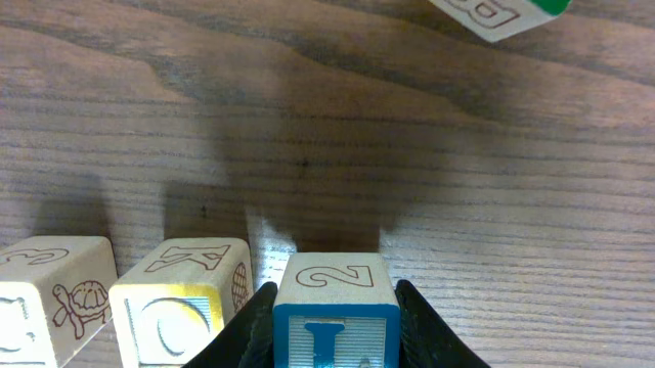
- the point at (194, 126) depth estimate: 4.2in.
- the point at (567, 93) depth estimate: 4.0in.
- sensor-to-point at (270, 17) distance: 3.8in.
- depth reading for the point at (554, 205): 4.4in.
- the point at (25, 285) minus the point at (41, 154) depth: -0.8in.
